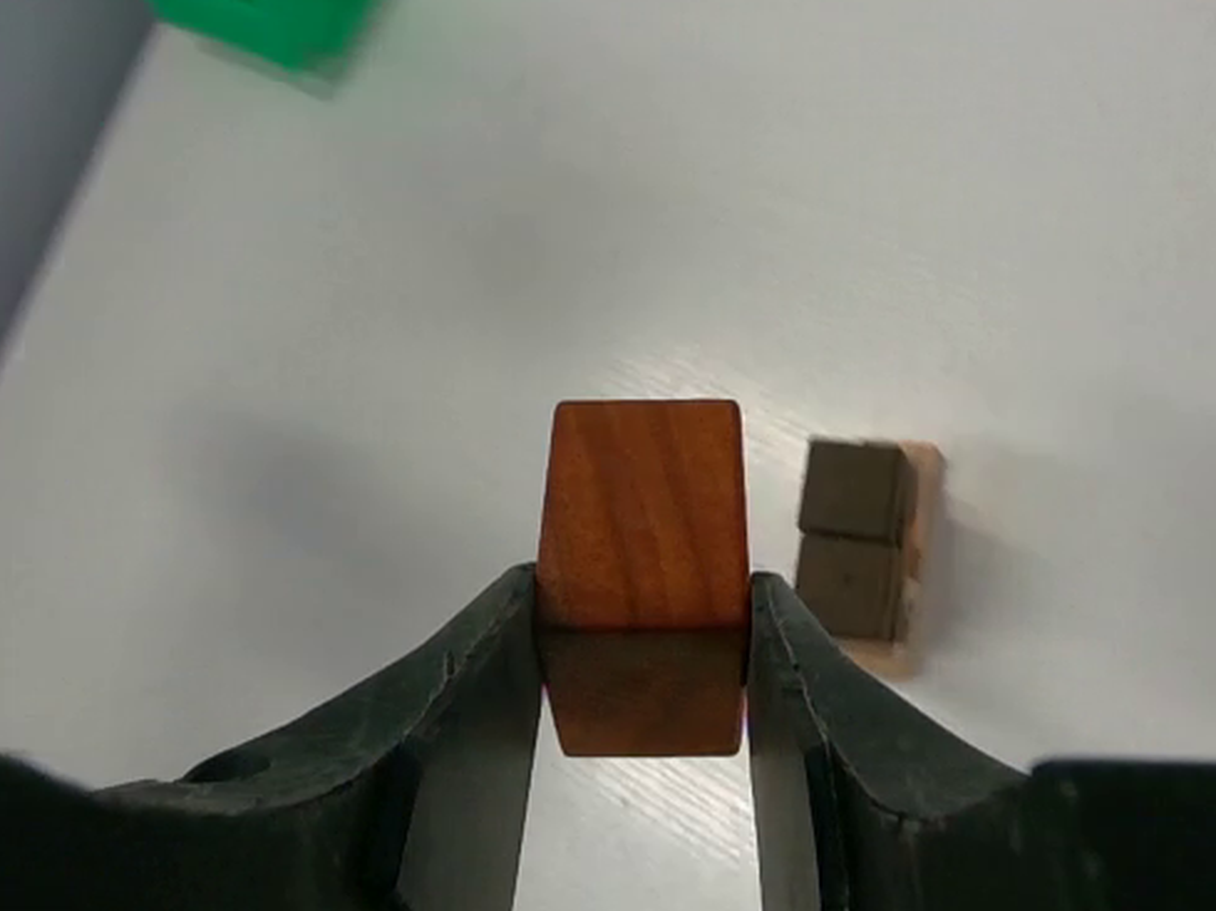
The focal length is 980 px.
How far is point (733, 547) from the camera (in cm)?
13.8
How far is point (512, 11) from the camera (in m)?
0.502
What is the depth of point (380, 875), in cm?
7.1
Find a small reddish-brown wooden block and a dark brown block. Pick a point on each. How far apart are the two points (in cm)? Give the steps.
Small reddish-brown wooden block: at (646, 510), depth ≈ 14.1 cm
Dark brown block: at (854, 480), depth ≈ 30.6 cm
Gap in the image plane ≈ 5.9 cm
Depth gap = 30.6 − 14.1 = 16.5 cm
Total distance = √(gap in the image plane² + depth gap²) = √(5.9² + 16.5²) = 17.5 cm
